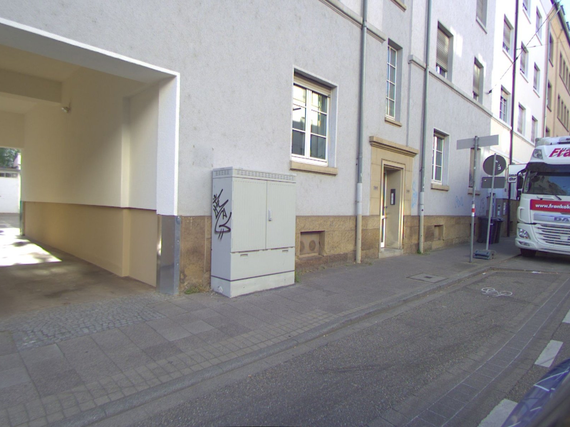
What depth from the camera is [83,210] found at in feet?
25.1

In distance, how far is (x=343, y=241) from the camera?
26.4 ft

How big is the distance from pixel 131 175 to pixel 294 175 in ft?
9.38

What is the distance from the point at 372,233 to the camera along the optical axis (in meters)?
8.99

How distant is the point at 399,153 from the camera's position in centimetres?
995

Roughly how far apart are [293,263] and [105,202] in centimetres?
377

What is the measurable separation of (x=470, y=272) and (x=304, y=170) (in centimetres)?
432

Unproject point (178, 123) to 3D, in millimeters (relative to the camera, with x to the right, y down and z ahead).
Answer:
(-1536, -1244, 4988)

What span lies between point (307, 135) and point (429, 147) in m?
5.67

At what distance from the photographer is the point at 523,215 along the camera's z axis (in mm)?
11346

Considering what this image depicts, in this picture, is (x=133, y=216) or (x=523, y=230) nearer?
(x=133, y=216)

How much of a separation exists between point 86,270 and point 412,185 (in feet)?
28.6

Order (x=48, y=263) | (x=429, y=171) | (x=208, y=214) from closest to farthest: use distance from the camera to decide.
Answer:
(x=208, y=214)
(x=48, y=263)
(x=429, y=171)

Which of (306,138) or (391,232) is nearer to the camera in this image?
(306,138)

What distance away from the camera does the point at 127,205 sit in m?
6.14

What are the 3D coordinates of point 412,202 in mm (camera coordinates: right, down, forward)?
(3698, -305, 10593)

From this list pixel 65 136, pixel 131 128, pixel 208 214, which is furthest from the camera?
pixel 65 136

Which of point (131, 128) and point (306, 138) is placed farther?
point (306, 138)

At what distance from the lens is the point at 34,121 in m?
10.7

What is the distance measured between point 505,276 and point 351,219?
3.44m

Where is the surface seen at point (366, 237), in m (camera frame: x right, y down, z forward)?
(1.98, 0.56, 8.80)

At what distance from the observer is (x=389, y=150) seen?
9539 mm

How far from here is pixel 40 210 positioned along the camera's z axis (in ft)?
34.5
